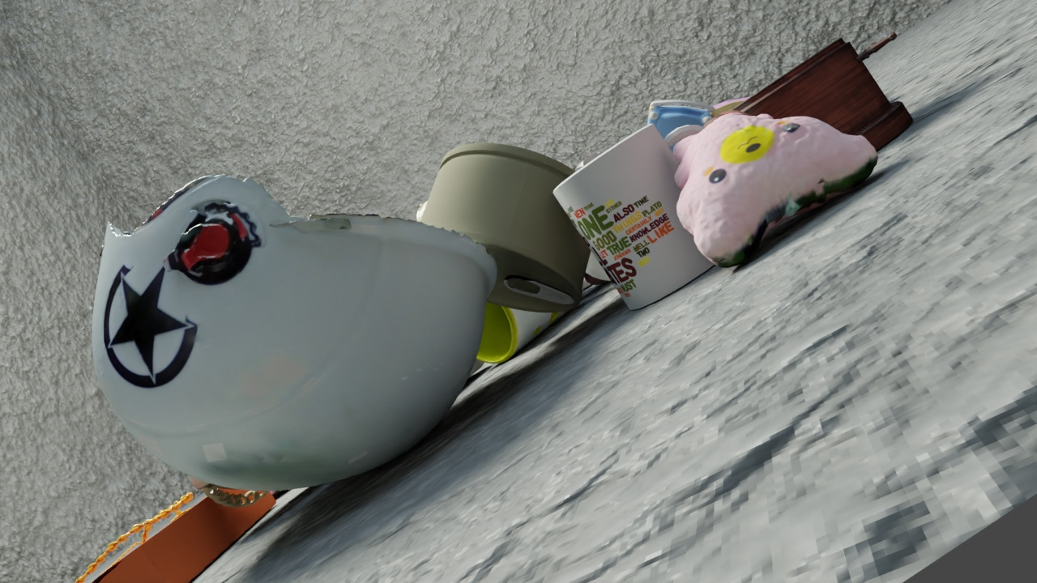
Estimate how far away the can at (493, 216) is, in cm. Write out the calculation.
Opposite edges: (420, 221), (571, 221)
Actual span ≈ 10.9 cm
Apparent span = 571 - 420 = 151 px
Focal length ≈ 740 px
Depth = focal length * actual span / apparent span = 740 * 10.9 / 151 = 53.4 cm
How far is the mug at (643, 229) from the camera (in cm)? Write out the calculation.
Opposite edges: (600, 154), (685, 284)
Actual span ≈ 9.7 cm
Apparent span = sqrt((685 - 600)^2 + (284 - 154)^2) = 155 px
Depth = focal length * actual span / apparent span = 740 * 9.7 / 155 = 46.3 cm
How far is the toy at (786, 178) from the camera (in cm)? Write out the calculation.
Opposite edges: (697, 248), (864, 136)
Actual span ≈ 10.8 cm
Apparent span = sqrt((864 - 697)^2 + (248 - 136)^2) = 201 px
Depth = focal length * actual span / apparent span = 740 * 10.8 / 201 = 39.8 cm
